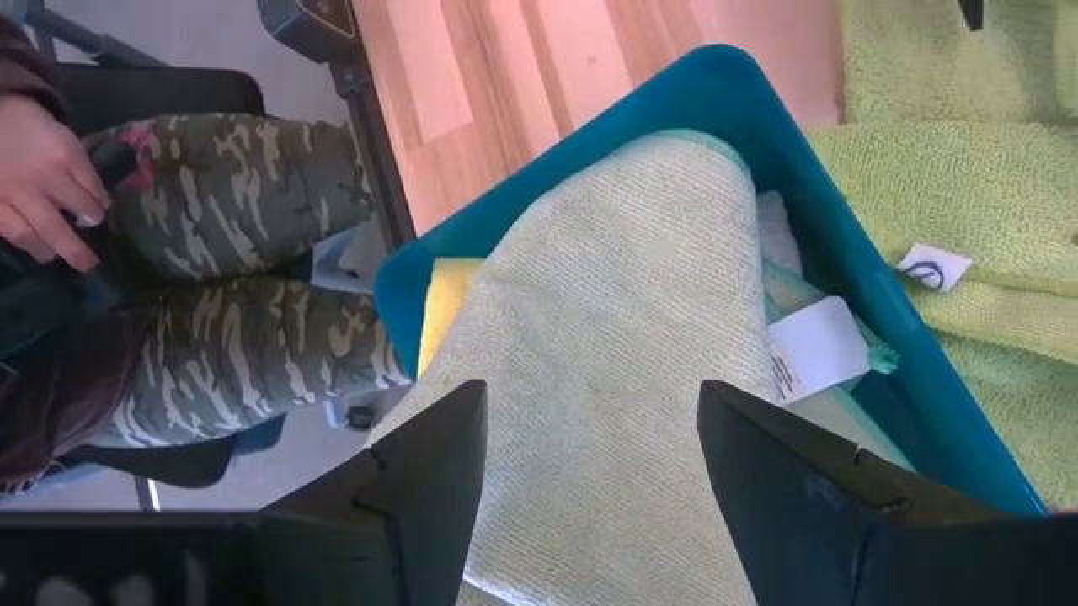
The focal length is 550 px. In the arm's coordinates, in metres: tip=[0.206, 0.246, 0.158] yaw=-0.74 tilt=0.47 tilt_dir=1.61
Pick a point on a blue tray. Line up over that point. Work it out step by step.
Blue tray: at (709, 95)
Where the gripper would land: (661, 347)
Offset right in the image ≈ 0.015 m
Offset up in the image ≈ 0.102 m
Image right, in the arm's axes = (cos(yaw), sin(yaw)) = (cos(-0.74), sin(-0.74)) = (0.738, -0.674)
Image up, in the arm's axes = (-sin(yaw), cos(yaw)) = (0.674, 0.738)
Move = offset right * image right + offset up * image up = 0.015 * (0.738, -0.674) + 0.102 * (0.674, 0.738) = (0.080, 0.065) m
New position = tip + move = (0.206, 0.246) + (0.080, 0.065) = (0.286, 0.311) m
Length of the move = sqrt(0.080^2 + 0.065^2) = 0.103 m
Lined up before moving (within 0.02 m)? 0.103 >= 0.02, so no
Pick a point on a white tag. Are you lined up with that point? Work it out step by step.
White tag: at (930, 263)
Where the gripper would land: (661, 347)
Offset right in the image ≈ 0.098 m
Offset up in the image ≈ 0.032 m
Image right, in the arm's axes = (cos(yaw), sin(yaw)) = (cos(-0.74), sin(-0.74)) = (0.738, -0.674)
Image up, in the arm's axes = (-sin(yaw), cos(yaw)) = (0.674, 0.738)
Move = offset right * image right + offset up * image up = 0.098 * (0.738, -0.674) + 0.032 * (0.674, 0.738) = (0.094, -0.042) m
New position = tip + move = (0.206, 0.246) + (0.094, -0.042) = (0.300, 0.204) m
Length of the move = sqrt(0.094^2 + (-0.042)^2) = 0.103 m
Lined up (within 0.02 m)? 0.103 >= 0.02, so no
